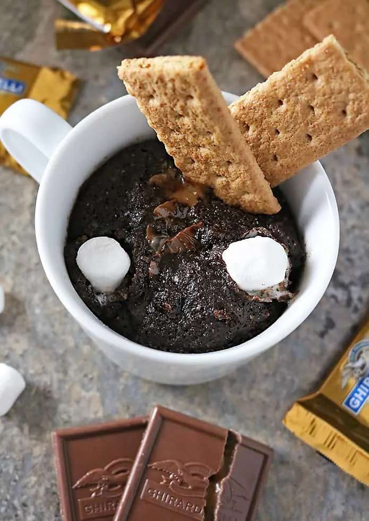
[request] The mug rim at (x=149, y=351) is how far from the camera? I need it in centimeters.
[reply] Roughly 26.3 cm from the viewpoint.
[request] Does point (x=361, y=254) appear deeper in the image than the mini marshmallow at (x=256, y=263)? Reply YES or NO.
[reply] YES.
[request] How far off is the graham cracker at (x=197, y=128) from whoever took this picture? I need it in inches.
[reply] Close to 10.2 in.
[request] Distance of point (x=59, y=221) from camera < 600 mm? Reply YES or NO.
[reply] YES.
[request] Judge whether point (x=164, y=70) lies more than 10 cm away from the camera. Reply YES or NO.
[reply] YES.
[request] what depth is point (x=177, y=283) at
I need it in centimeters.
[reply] I'd say 27.6 cm.
